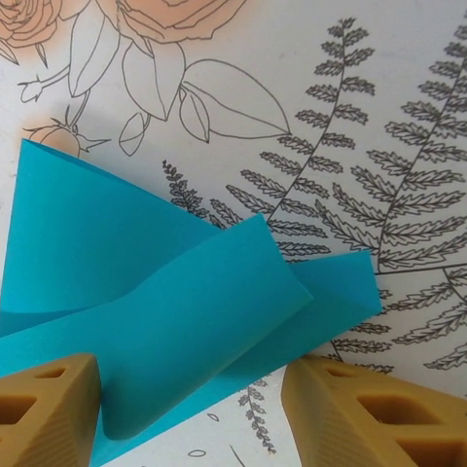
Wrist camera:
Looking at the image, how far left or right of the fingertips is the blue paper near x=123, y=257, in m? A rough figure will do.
left 0.02m
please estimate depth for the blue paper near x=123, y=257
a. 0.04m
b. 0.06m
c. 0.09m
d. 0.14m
c
